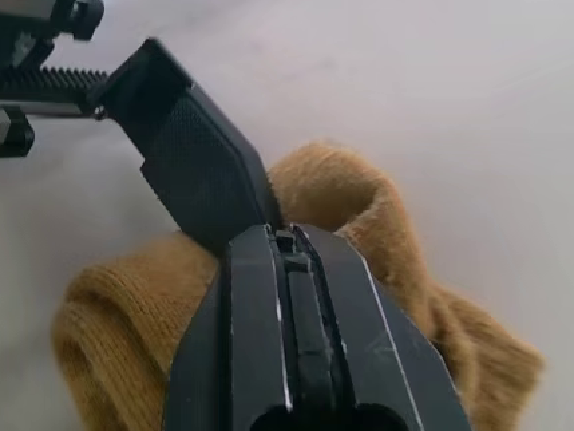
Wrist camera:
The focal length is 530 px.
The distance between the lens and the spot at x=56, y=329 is 10.1 centimetres.
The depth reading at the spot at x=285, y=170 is 12.6 centimetres.
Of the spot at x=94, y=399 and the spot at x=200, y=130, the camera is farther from the spot at x=200, y=130.
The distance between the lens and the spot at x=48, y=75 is 13.9 centimetres.
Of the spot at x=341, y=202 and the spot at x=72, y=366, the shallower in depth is the spot at x=72, y=366.
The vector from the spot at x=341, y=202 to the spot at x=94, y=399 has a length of 6.7 centimetres.
